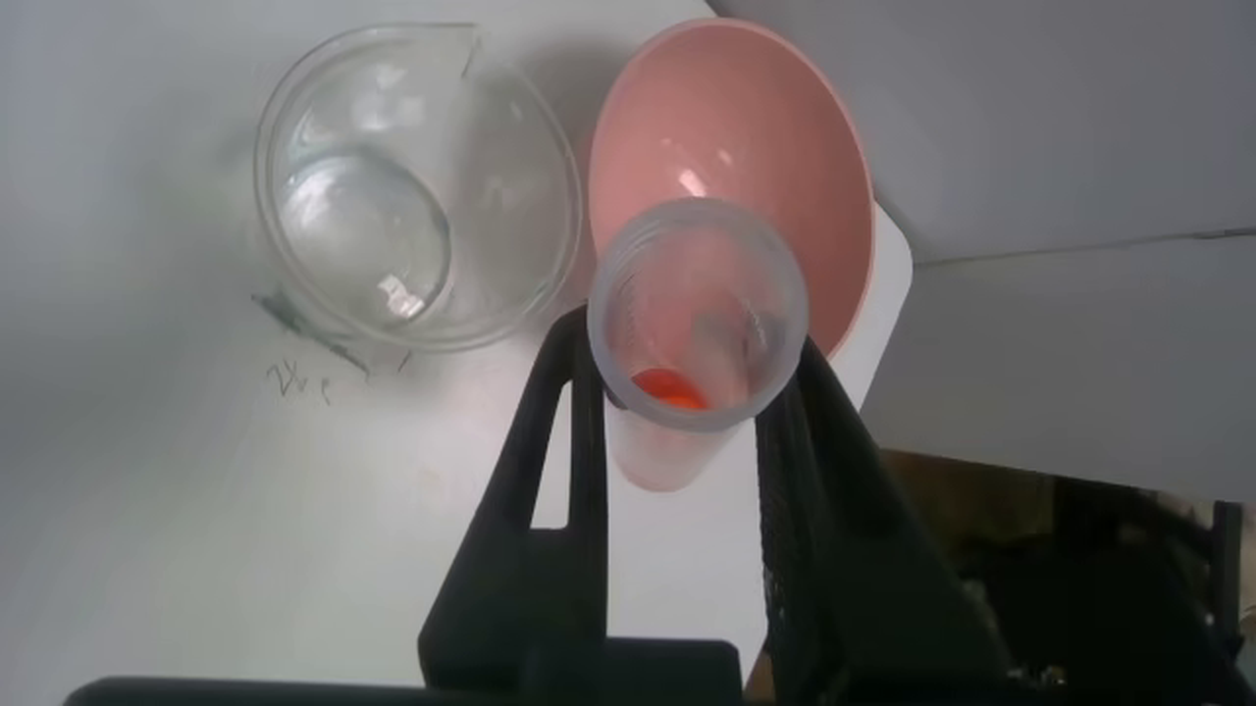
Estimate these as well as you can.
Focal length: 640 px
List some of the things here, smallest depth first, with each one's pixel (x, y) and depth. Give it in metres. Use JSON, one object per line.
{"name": "clear glass beaker", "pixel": [415, 189], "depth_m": 0.253}
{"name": "pink bowl", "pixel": [719, 108], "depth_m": 0.285}

